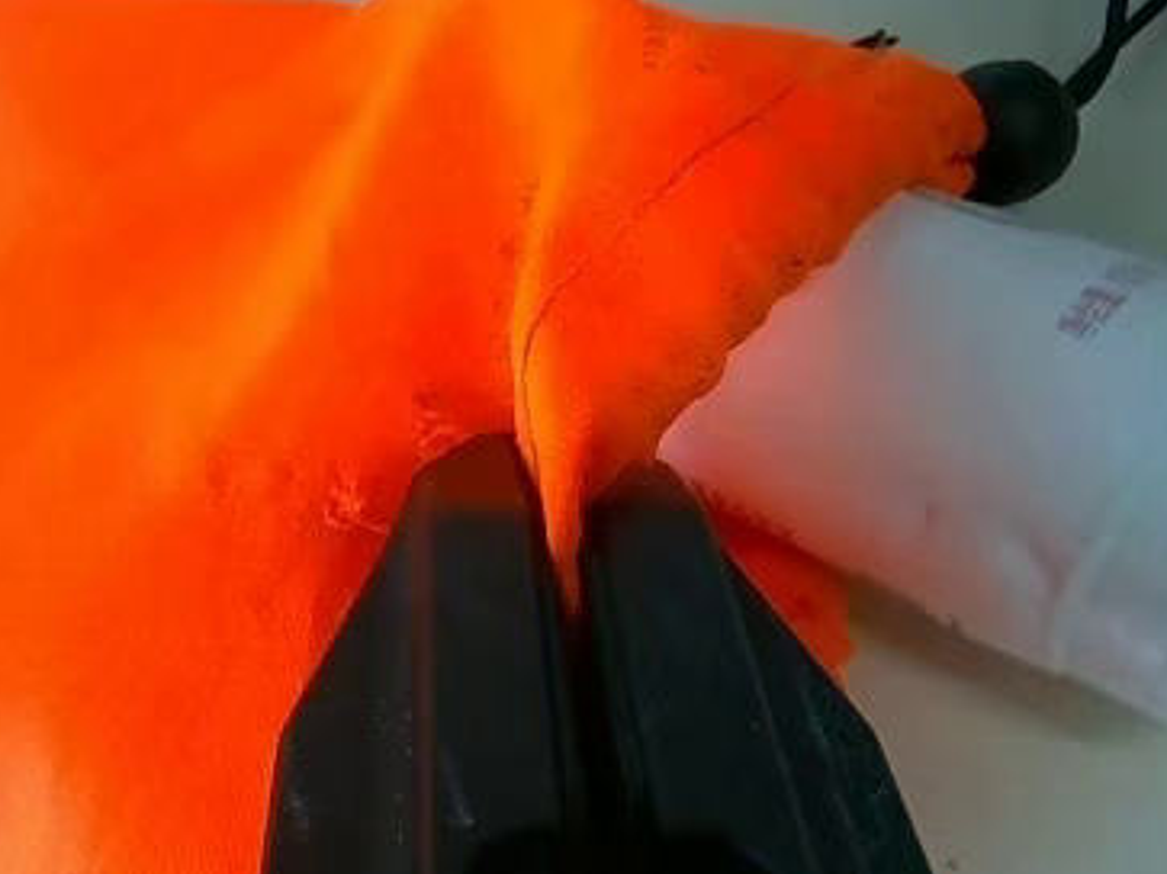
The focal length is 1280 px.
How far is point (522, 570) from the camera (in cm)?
7.4
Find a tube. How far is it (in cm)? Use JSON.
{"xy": [1056, 477], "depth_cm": 10.8}
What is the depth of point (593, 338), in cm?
8.9
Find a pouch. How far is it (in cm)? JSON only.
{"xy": [24, 355], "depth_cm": 12.5}
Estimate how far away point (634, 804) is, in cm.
6.2
